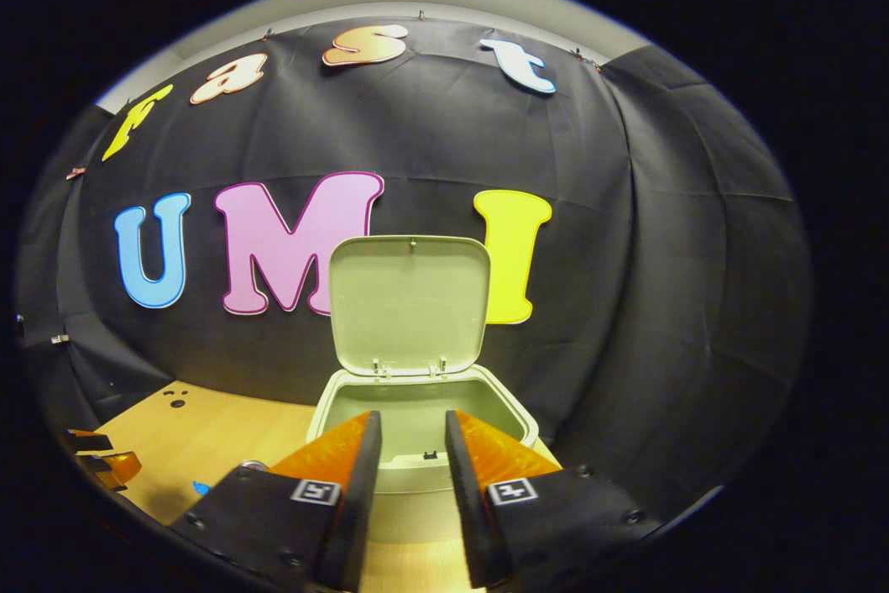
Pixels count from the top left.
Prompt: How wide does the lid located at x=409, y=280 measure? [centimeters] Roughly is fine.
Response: 19 centimeters

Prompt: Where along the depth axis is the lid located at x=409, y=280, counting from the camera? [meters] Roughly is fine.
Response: 0.31 meters

